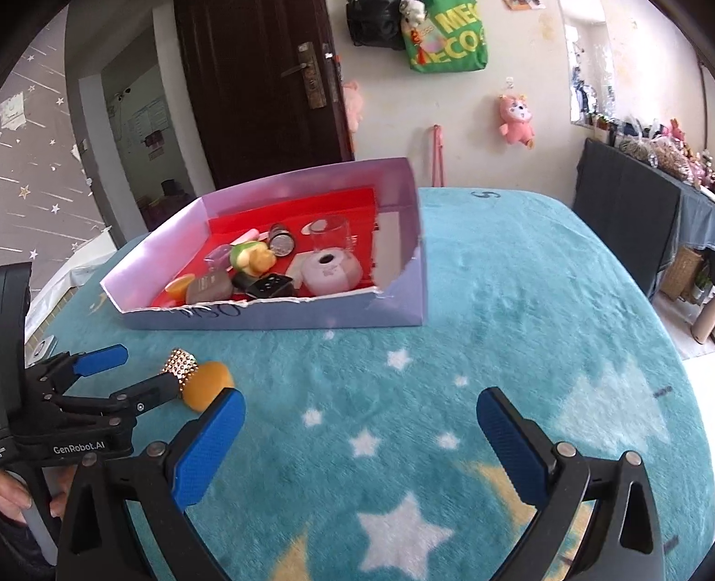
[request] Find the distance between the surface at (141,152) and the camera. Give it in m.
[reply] Approximately 3.175 metres.
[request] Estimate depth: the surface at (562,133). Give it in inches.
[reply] Approximately 36.2 inches.
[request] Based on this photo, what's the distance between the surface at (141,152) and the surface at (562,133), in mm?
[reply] Straight line: 5249 millimetres.
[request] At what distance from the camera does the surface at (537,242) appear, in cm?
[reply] Around 25.4 centimetres.
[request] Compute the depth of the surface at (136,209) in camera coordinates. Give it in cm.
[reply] Maybe 179.0 centimetres.
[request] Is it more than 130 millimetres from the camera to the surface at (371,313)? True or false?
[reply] True.
